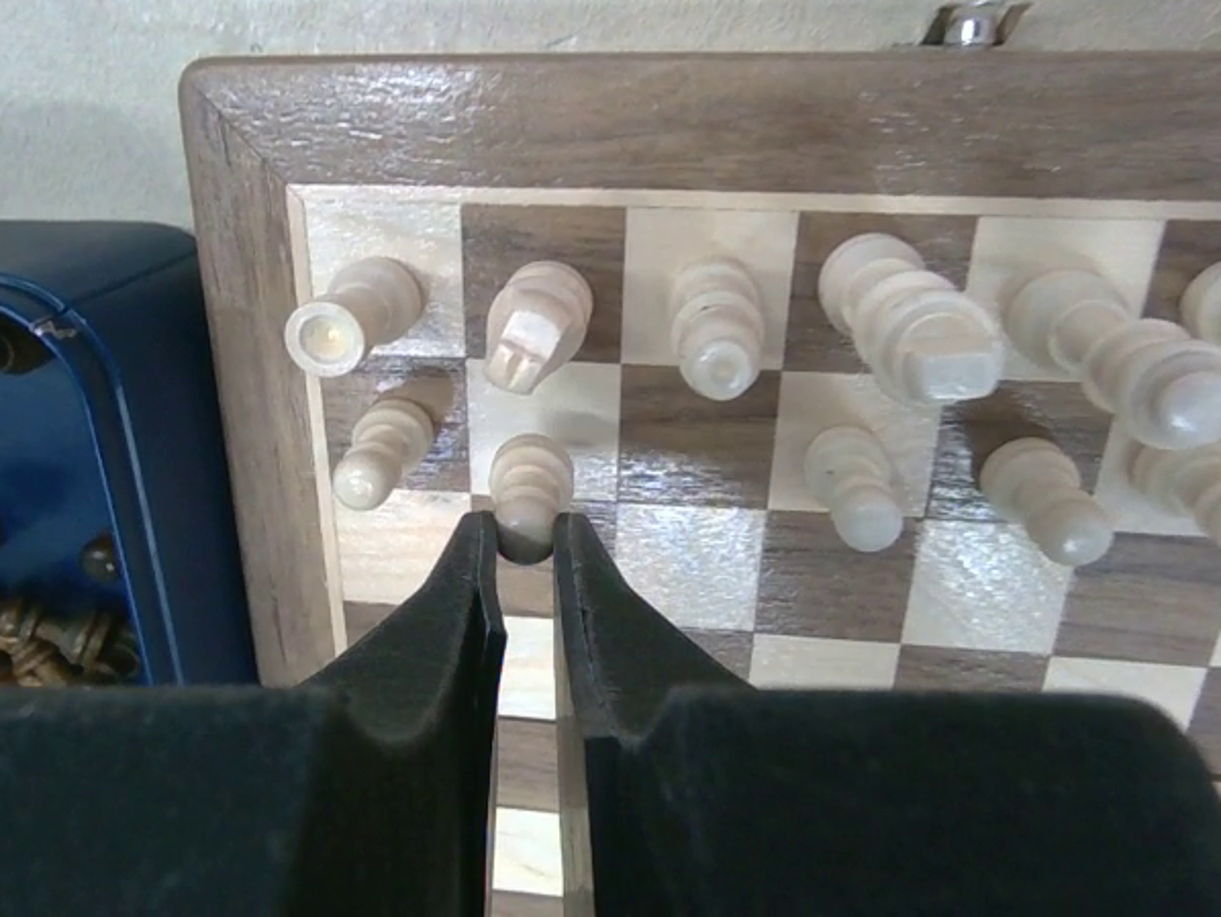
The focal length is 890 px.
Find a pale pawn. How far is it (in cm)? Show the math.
Pixel: (1028, 478)
Edge pixels: (998, 449), (1104, 555)
Apparent span = √((1104 − 998)² + (555 − 449)²) = 150 px
Physical span ≈ 2.7 cm
Depth = focal length × physical span ÷ apparent span = 890 × 2.7 ÷ 150 = 16.0 cm
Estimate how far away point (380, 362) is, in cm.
17.9
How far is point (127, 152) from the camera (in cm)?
19.4
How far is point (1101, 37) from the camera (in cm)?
16.1
